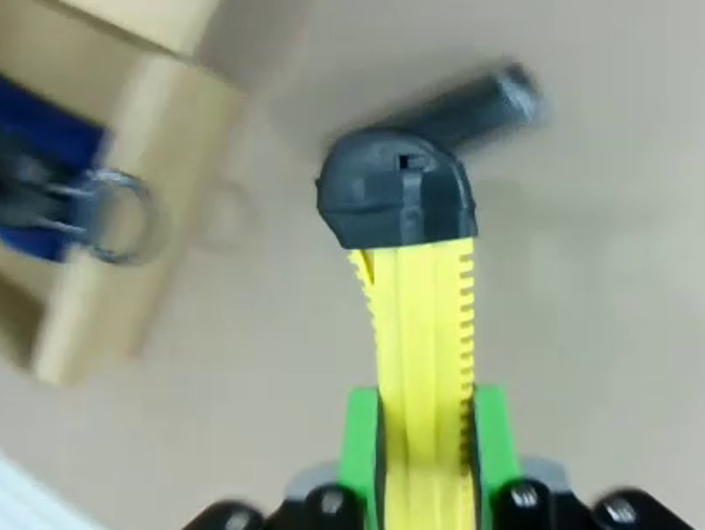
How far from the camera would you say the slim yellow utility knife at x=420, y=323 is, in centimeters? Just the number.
14.5
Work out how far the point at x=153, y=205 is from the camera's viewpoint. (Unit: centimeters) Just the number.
32.3
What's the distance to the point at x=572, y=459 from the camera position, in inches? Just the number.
13.9
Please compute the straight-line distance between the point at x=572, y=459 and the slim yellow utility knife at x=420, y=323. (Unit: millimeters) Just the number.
259
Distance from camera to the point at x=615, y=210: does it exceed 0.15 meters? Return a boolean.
True
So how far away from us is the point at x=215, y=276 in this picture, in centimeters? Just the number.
36.9
